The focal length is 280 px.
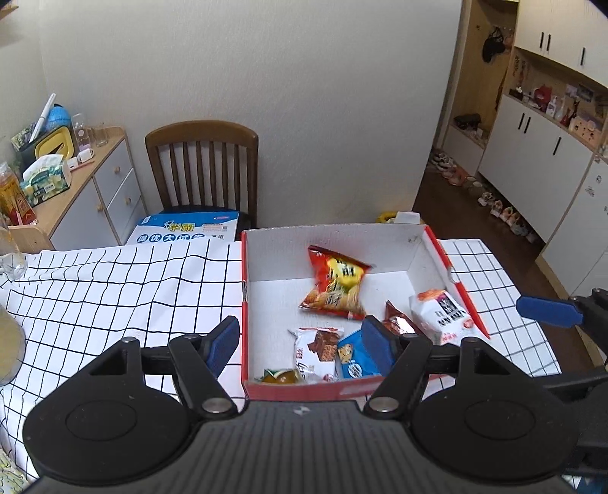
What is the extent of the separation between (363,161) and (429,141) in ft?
1.074

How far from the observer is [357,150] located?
3.602ft

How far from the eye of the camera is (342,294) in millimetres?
382

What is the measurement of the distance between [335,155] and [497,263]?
784mm

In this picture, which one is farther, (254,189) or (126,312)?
(254,189)

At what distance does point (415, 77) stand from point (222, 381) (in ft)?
3.751

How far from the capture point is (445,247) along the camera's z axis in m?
0.531

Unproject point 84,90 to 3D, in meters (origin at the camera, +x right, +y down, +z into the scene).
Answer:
(-0.794, -0.600, 0.687)

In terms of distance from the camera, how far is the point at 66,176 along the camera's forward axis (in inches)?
22.46

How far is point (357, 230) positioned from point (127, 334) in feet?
1.204

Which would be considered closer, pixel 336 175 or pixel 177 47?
pixel 177 47

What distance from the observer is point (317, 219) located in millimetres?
1324

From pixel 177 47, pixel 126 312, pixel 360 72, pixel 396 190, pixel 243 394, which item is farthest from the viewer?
pixel 396 190

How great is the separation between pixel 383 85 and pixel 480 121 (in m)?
2.112

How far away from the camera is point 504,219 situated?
1884 mm

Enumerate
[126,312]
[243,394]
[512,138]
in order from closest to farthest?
1. [243,394]
2. [126,312]
3. [512,138]

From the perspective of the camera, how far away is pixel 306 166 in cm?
112.4

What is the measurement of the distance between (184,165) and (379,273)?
0.876m

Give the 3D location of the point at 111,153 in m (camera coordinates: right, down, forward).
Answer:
(-0.643, -0.340, 0.771)

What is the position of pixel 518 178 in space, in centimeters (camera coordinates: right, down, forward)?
(170.1, -58.6, 168.0)

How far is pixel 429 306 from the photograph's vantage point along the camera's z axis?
32.6 centimetres

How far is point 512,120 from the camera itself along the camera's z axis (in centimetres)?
159.3
